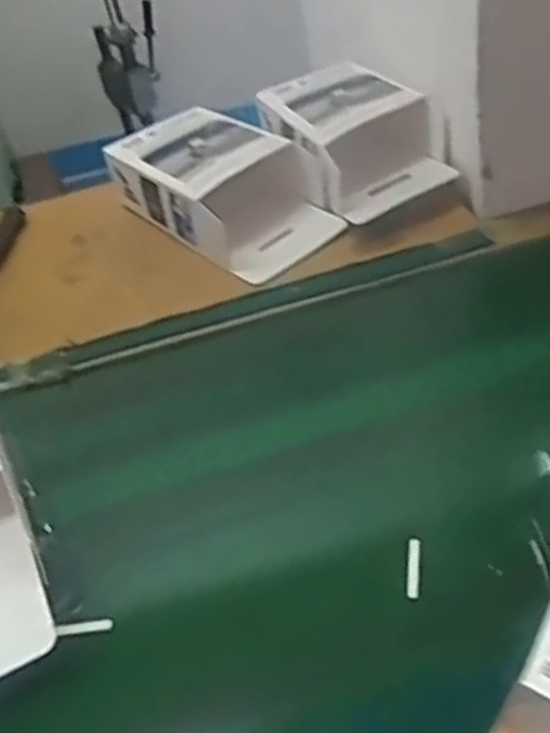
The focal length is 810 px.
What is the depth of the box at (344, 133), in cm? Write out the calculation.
Endpoints: (322, 68), (393, 209)
True size: about 18.0 cm
Size in the image = sqrt((393 - 322)^2 + (209 - 68)^2) = 158 px
Depth = focal length * true size / size in the image = 810 * 18.0 / 158 = 92.3 cm
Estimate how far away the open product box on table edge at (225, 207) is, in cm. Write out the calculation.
Endpoints: (132, 133), (319, 249)
True size: about 23.9 cm
Size in the image = sqrt((319 - 132)^2 + (249 - 133)^2) = 220 px
Depth = focal length * true size / size in the image = 810 * 23.9 / 220 = 88.0 cm
